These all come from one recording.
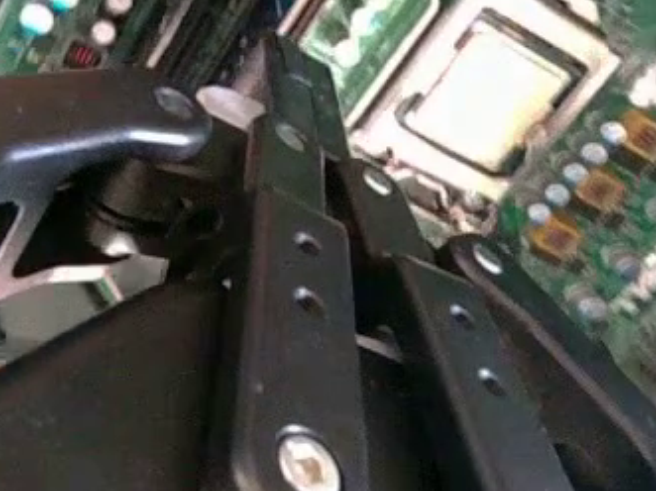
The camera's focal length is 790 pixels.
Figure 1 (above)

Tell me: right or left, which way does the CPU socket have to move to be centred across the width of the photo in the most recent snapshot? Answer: left
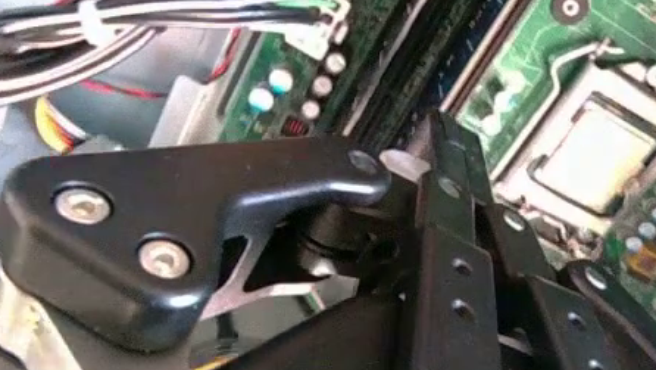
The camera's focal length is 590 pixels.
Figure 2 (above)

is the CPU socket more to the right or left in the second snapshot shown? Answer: right
